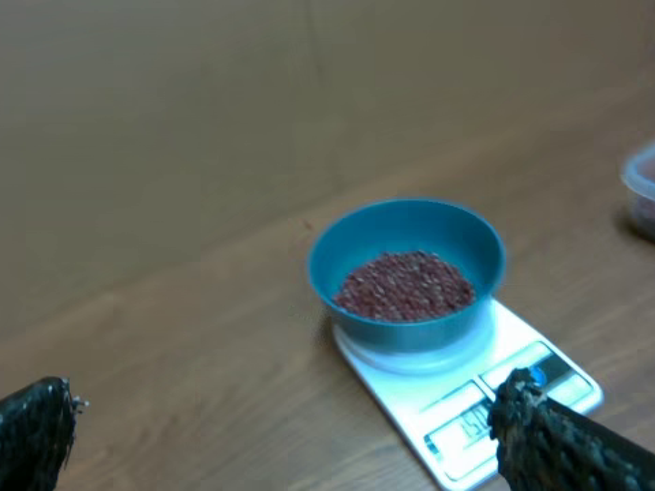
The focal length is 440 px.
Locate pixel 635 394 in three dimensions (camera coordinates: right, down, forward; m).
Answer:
(0.244, 0.119, 0.372)

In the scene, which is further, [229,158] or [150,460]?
[229,158]

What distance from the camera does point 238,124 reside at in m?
0.569

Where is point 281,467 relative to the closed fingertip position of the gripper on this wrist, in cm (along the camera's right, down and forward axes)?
(-2.9, 15.1, 27.0)

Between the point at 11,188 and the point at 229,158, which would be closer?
the point at 11,188

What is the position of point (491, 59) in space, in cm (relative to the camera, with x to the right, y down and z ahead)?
(25.1, -28.6, 70.1)

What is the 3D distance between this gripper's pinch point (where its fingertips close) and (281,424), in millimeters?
328

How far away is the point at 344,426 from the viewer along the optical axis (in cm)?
38.6

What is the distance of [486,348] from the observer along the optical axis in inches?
15.69

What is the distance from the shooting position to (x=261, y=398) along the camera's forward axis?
0.420m

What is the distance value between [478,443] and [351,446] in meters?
0.100

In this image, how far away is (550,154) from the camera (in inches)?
26.32

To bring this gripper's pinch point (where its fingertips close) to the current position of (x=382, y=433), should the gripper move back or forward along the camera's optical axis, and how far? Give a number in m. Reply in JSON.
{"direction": "forward", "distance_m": 0.282}

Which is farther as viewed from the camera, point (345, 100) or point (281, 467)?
point (345, 100)

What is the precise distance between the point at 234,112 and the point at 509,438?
533mm

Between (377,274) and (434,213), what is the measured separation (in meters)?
0.083

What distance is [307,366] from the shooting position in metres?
0.442

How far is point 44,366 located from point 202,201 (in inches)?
11.13

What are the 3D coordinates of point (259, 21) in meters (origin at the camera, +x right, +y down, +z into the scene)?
(-0.081, -0.267, 0.520)

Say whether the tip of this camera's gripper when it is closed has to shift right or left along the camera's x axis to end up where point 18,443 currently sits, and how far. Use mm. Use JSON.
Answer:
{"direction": "left", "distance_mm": 45}

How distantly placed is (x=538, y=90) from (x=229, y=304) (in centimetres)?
63.0

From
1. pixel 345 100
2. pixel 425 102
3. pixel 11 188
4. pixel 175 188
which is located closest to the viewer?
pixel 11 188

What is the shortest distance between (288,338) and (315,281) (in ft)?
0.363

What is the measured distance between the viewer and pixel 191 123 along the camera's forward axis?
541 millimetres

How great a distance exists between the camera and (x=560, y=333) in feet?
1.405

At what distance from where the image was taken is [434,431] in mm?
351

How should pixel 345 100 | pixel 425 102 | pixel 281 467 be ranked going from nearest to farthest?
pixel 281 467
pixel 345 100
pixel 425 102
